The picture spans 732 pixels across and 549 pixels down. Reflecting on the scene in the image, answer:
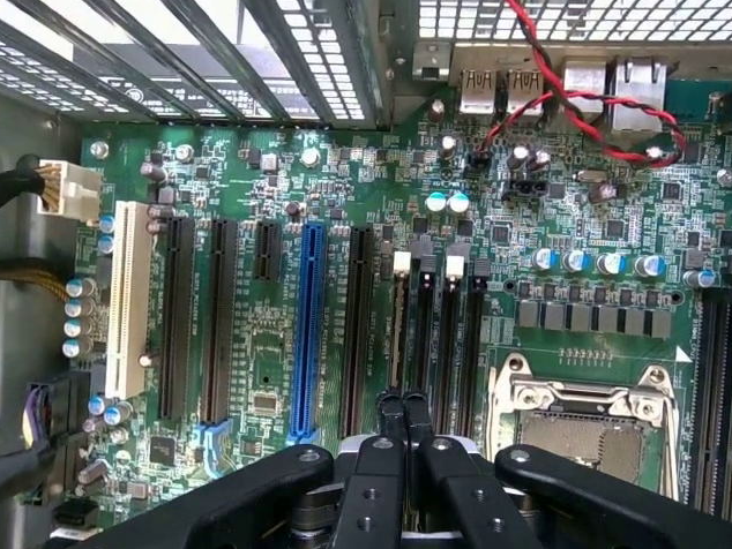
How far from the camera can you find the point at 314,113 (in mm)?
188

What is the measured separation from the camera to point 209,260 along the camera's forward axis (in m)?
0.203

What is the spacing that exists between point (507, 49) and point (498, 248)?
76 mm

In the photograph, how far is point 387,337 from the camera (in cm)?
19.7

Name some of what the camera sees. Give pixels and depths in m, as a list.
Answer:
- silver processor socket (585,425): 0.187 m

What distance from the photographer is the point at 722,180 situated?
0.599 ft

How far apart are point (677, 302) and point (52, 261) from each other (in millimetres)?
271

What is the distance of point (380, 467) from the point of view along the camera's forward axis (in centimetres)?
9.7

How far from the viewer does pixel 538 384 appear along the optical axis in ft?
0.611

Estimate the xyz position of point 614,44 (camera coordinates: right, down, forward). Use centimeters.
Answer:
(8.4, -7.8, 15.3)

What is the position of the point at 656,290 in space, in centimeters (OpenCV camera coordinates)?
(12.0, 0.6, 18.6)

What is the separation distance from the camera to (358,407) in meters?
0.195

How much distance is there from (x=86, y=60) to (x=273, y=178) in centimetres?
8.0

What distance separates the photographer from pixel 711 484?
18.1cm

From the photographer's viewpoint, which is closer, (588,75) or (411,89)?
(588,75)

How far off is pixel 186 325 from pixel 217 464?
0.063 metres

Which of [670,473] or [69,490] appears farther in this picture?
[69,490]

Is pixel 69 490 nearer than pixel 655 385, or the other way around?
pixel 655 385
